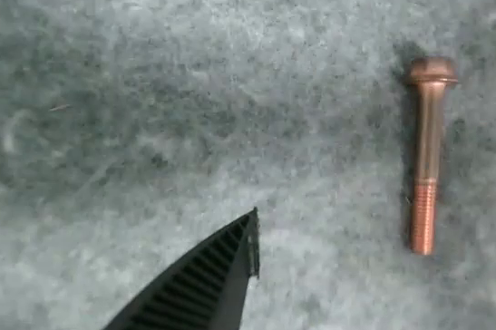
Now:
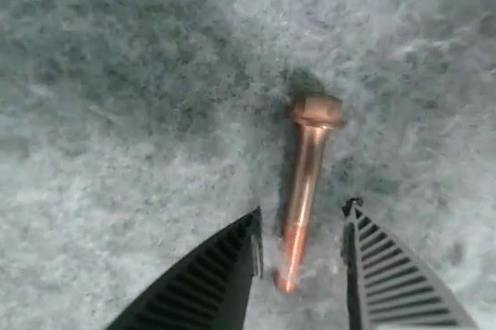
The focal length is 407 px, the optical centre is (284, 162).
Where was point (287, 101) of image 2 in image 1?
[401, 71]
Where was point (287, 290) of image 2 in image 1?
[425, 254]
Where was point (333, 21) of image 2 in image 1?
[428, 0]
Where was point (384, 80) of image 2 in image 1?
[478, 47]
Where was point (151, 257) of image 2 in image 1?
[294, 233]
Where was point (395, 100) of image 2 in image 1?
[491, 64]
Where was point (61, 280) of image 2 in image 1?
hidden
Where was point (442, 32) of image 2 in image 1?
out of view
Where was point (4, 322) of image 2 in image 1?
hidden
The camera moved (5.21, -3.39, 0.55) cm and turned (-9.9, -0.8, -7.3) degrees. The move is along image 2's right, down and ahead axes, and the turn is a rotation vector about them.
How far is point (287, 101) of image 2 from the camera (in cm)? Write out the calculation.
In image 1: (401, 71)
Lens distortion: small
With the camera's turn undone = (401, 71) rotated by (9.9, 0.8, 7.3) degrees = (429, 10)
Parallax in x = 429 - 287 = 142 px
Pixels from centre = 429 - 284 = 145 px
Depth = (focal length * move right - pixels from centre * move ahead) / parallax = (407 * 5.21 - 145 * 0.55) / 142 = (2120.47 - 79.75) / 142 = 2040.72 / 142 = 14.4 cm
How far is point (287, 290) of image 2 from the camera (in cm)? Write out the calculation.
In image 1: (425, 254)
Lens distortion: small
With the camera's turn undone = (425, 254) rotated by (9.9, 0.8, 7.3) degrees = (419, 200)
Parallax in x = 419 - 287 = 132 px
Pixels from centre = 419 - 284 = 135 px
Depth = (focal length * move right - pixels from centre * move ahead) / parallax = (407 * 5.21 - 135 * 0.55) / 132 = (2120.47 - 74.25) / 132 = 2046.22 / 132 = 15.5 cm
